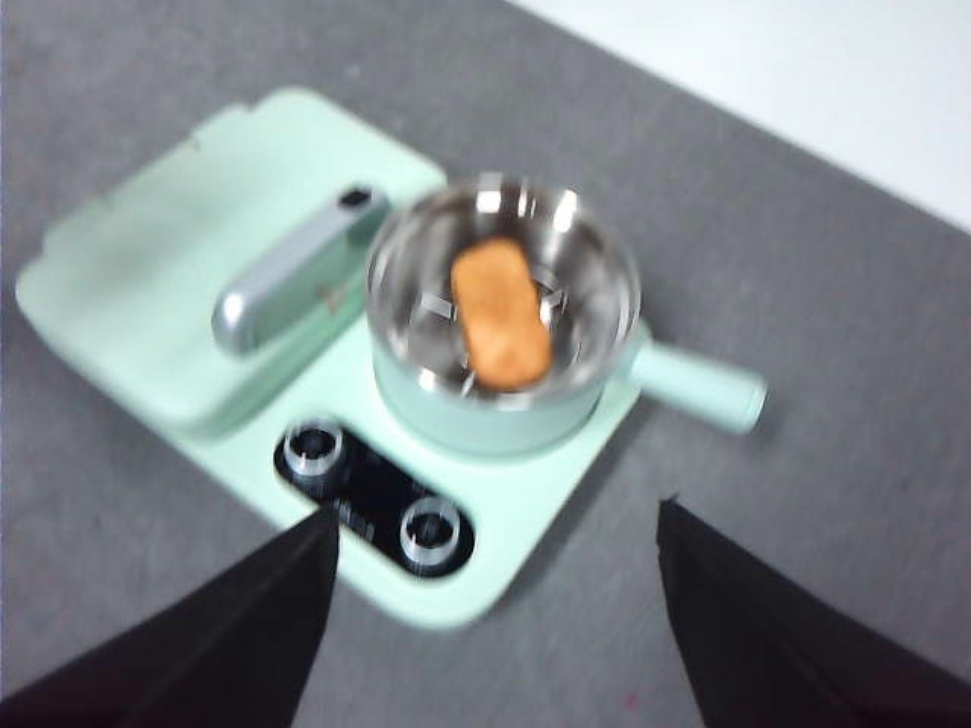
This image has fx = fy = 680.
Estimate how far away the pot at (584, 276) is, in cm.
41.0
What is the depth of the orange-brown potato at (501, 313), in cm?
38.7
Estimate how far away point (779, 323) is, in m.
0.563
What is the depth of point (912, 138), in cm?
61.6
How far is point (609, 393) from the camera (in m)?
0.452
